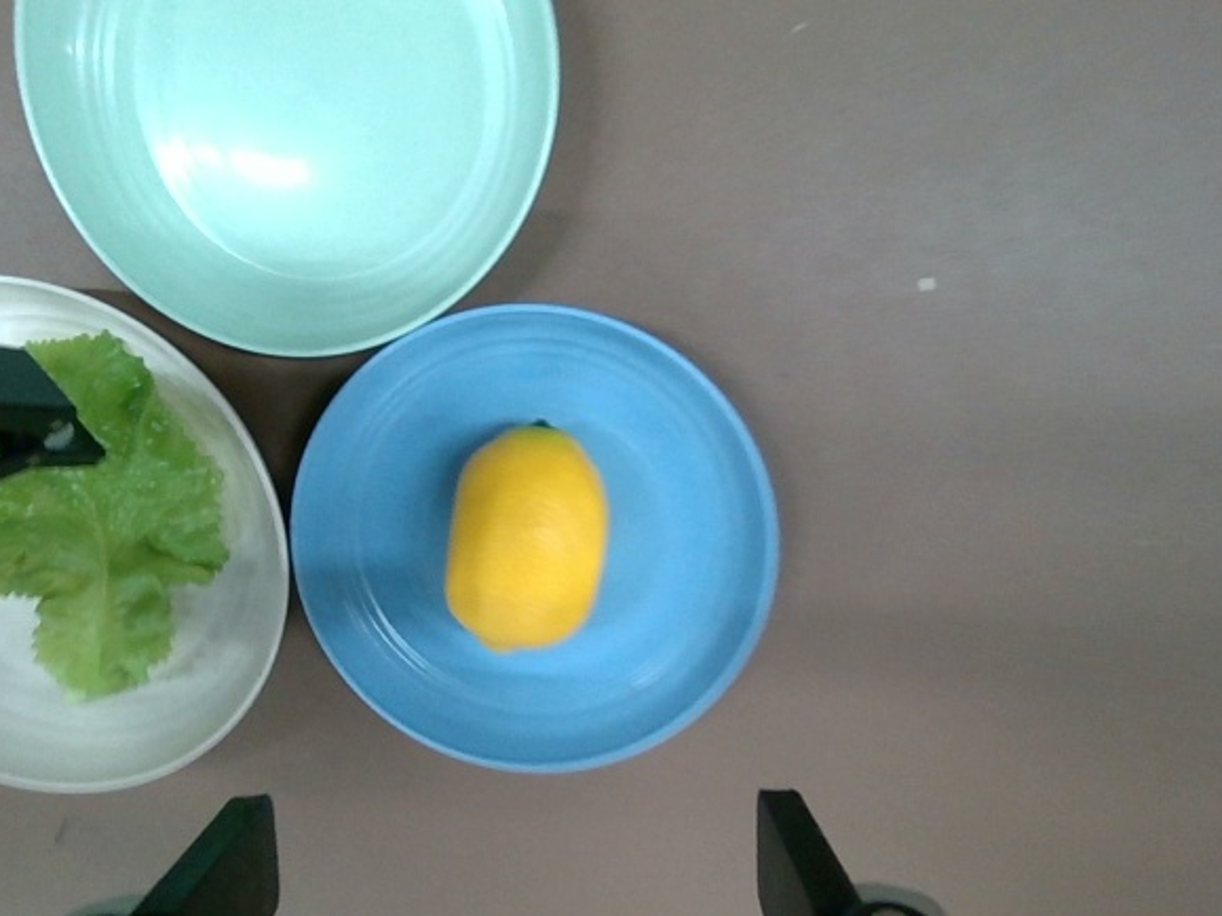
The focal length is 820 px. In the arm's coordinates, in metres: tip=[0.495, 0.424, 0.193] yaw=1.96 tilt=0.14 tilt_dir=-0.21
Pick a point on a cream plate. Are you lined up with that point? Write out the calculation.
Cream plate: pixel (17, 729)
Where the gripper would land: (567, 589)
Gap right in the image ≈ -0.253 m
Gap up in the image ≈ -0.083 m
Image right, in the arm's axes = (cos(yaw), sin(yaw)) = (cos(1.96), sin(1.96)) = (-0.379, 0.925)
Image up, in the arm's axes = (-sin(yaw), cos(yaw)) = (-0.925, -0.379)
Move = gap right × image right + gap up × image up = -0.253 × (-0.379, 0.925) + (-0.083) × (-0.925, -0.379) = (0.173, -0.203) m
Goal = tip + move = (0.495, 0.424) + (0.173, -0.203) = (0.668, 0.221) m
Distance to move = √(0.173² + (-0.203)²) = 0.267 m
Lined up (within 0.02 m)? 0.267 ≥ 0.02, so no
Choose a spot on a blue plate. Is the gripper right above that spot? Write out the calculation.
Blue plate: pixel (701, 530)
Where the gripper would land: (567, 589)
Gap right in the image ≈ 0.051 m
Gap up in the image ≈ 0.009 m
Image right, in the arm's axes = (cos(yaw), sin(yaw)) = (cos(1.96), sin(1.96)) = (-0.379, 0.925)
Image up, in the arm's axes = (-sin(yaw), cos(yaw)) = (-0.925, -0.379)
Move = gap right × image right + gap up × image up = 0.051 × (-0.379, 0.925) + 0.009 × (-0.925, -0.379) = (-0.028, 0.044) m
Goal = tip + move = (0.495, 0.424) + (-0.028, 0.044) = (0.467, 0.468) m
Distance to move = √((-0.028)² + 0.044²) = 0.052 m
Lined up (within 0.02 m)? 0.052 ≥ 0.02, so no
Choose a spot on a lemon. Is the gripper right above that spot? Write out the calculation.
Lemon: pixel (524, 535)
Where the gripper would land: (567, 589)
Gap right in the image ≈ -0.015 m
Gap up in the image ≈ 0.021 m
Image right, in the arm's axes = (cos(yaw), sin(yaw)) = (cos(1.96), sin(1.96)) = (-0.379, 0.925)
Image up, in the arm's axes = (-sin(yaw), cos(yaw)) = (-0.925, -0.379)
Move = gap right × image right + gap up × image up = -0.015 × (-0.379, 0.925) + 0.021 × (-0.925, -0.379) = (-0.014, -0.022) m
Goal = tip + move = (0.495, 0.424) + (-0.014, -0.022) = (0.481, 0.402) m
Distance to move = √((-0.014)² + (-0.022)²) = 0.026 m
Lined up (within 0.02 m)? 0.026 ≥ 0.02, so no
